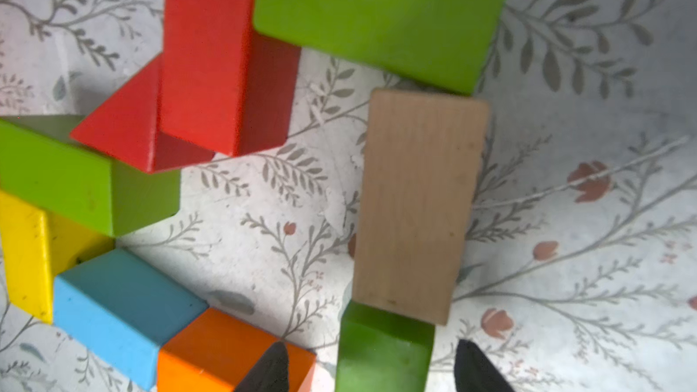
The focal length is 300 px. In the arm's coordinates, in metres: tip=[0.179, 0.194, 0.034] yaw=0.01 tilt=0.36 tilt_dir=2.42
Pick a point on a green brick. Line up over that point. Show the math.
Green brick: at (379, 387)
Spot straight below the gripper: (378, 358)
Gap right in the picture ≈ 0.000 m
Gap up in the picture ≈ -0.009 m
Picture right, in the arm's axes = (cos(yaw), sin(yaw)) = (cos(0.01), sin(0.01)) = (1.000, 0.010)
Picture up, in the arm's axes = (-sin(yaw), cos(yaw)) = (-0.010, 1.000)
Move = gap right × picture right + gap up × picture up = 0.000 × (1.000, 0.010) + (-0.009) × (-0.010, 1.000) = (0.000, -0.009) m
Target = tip + move = (0.179, 0.194) + (0.000, -0.009) = (0.179, 0.185) m
Length of the move = √(0.000² + (-0.009)²) = 0.009 m
Lined up before moving (within 0.02 m)? 0.009 < 0.02, so yes
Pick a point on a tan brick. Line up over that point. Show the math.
Tan brick: at (415, 205)
Spot straight below the gripper: (378, 358)
Gap right in the picture ≈ 0.009 m
Gap up in the picture ≈ 0.049 m
Picture right, in the arm's axes = (cos(yaw), sin(yaw)) = (cos(0.01), sin(0.01)) = (1.000, 0.010)
Picture up, in the arm's axes = (-sin(yaw), cos(yaw)) = (-0.010, 1.000)
Move = gap right × picture right + gap up × picture up = 0.009 × (1.000, 0.010) + 0.049 × (-0.010, 1.000) = (0.009, 0.049) m
Target = tip + move = (0.179, 0.194) + (0.009, 0.049) = (0.188, 0.243) m
Length of the move = √(0.009² + 0.049²) = 0.050 m
Lined up before moving (within 0.02 m)? 0.050 ≥ 0.02, so no
